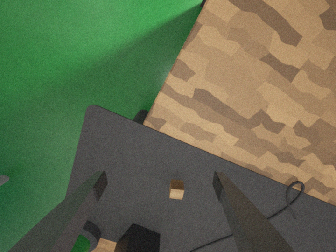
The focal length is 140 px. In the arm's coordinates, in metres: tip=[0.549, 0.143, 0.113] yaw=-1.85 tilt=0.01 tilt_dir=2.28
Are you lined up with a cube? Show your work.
Cube: pixel (176, 189)
Where the gripper would land: (163, 142)
Gap right in the picture ≈ 0.021 m
Gap up in the picture ≈ -0.072 m
Picture right, in the arm's axes = (cos(yaw), sin(yaw)) = (cos(-1.85), sin(-1.85)) = (-0.276, -0.961)
Picture up, in the arm's axes = (-sin(yaw), cos(yaw)) = (0.961, -0.276)
Move = gap right × picture right + gap up × picture up = 0.021 × (-0.276, -0.961) + (-0.072) × (0.961, -0.276) = (-0.075, 0.000) m
New position = tip + move = (0.549, 0.143) + (-0.075, 0.000) = (0.474, 0.143) m
Length of the move = √((-0.075)² + 0.000²) = 0.075 m
Lined up (within 0.02 m)? 0.075 ≥ 0.02, so no
